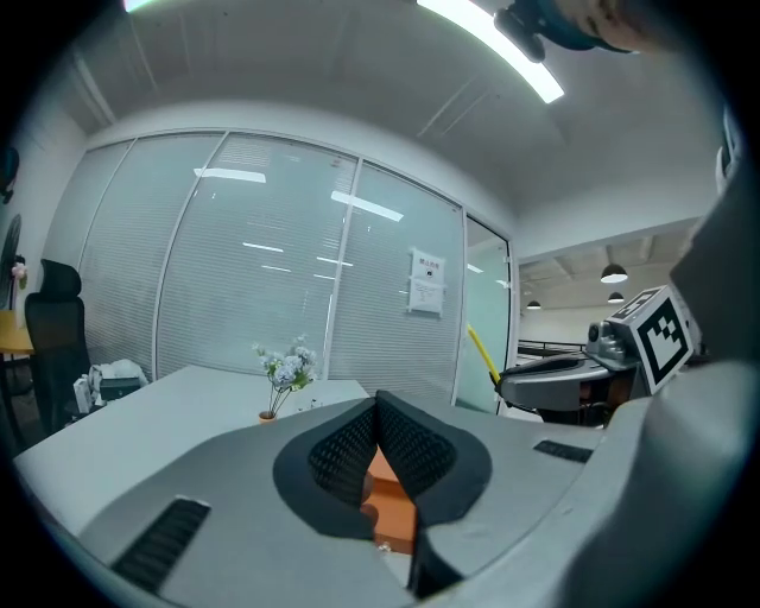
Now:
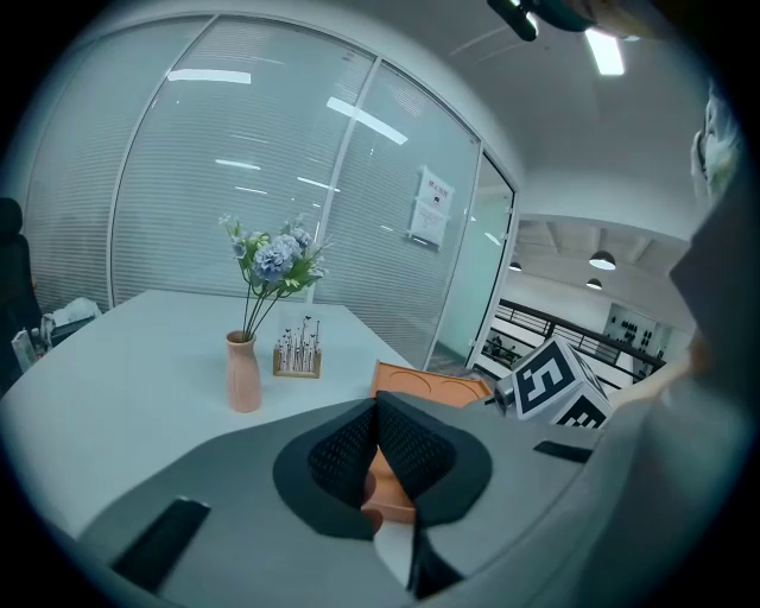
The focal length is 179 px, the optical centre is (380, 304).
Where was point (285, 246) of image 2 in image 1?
[291, 365]
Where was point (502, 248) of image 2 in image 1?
[508, 297]
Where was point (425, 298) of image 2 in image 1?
[435, 363]
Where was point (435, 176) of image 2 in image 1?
[424, 253]
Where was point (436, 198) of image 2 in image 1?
[429, 273]
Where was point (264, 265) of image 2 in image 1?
[279, 379]
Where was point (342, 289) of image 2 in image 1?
[354, 365]
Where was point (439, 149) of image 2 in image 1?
[425, 226]
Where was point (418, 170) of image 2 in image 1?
[408, 252]
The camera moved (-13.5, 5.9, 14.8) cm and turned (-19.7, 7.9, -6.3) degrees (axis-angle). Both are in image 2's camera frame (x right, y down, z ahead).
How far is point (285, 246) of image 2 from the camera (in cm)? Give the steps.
In image 1: (291, 365)
Lens distortion: too large to triangulate
Depth by eye ~ 20.0 cm
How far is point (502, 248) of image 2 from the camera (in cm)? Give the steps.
In image 1: (508, 297)
Lens distortion: too large to triangulate
Depth by eye ~ 190.4 cm
